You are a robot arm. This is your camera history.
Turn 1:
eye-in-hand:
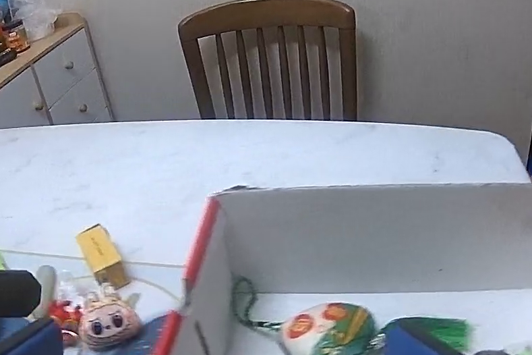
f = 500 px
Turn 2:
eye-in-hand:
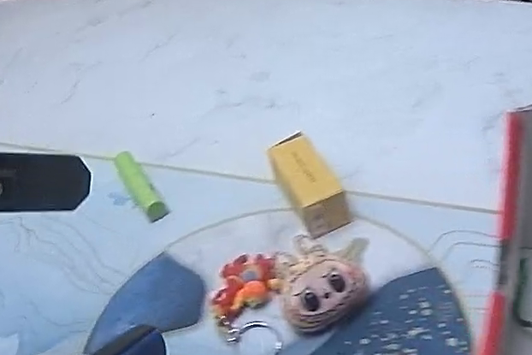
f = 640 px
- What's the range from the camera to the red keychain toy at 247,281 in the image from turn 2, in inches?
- 15 in
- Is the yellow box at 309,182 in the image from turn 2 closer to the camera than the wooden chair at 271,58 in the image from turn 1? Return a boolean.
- true
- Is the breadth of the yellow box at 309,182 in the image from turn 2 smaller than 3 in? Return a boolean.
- true
